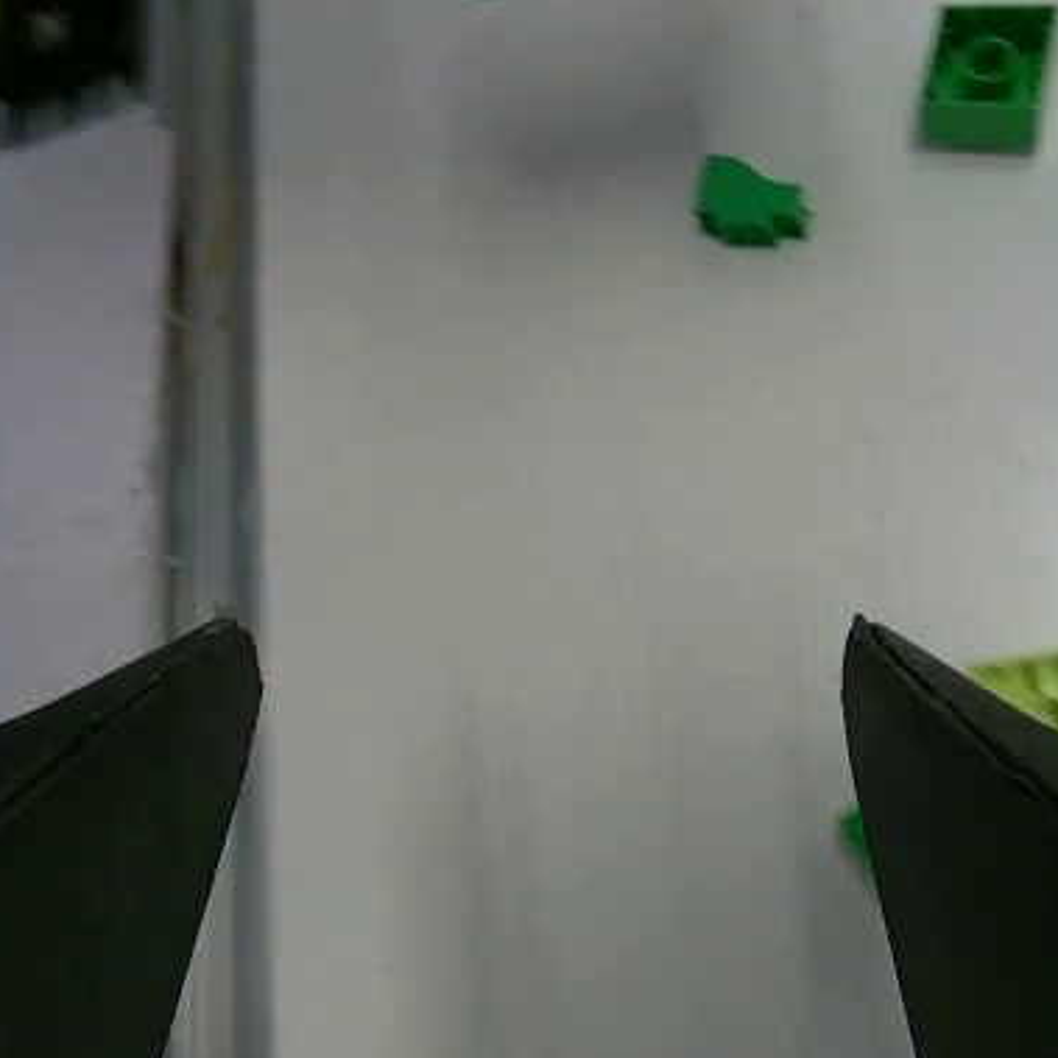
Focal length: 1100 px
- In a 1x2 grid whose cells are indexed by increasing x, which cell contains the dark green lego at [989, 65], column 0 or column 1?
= column 1
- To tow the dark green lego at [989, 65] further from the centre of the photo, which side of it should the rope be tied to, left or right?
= right
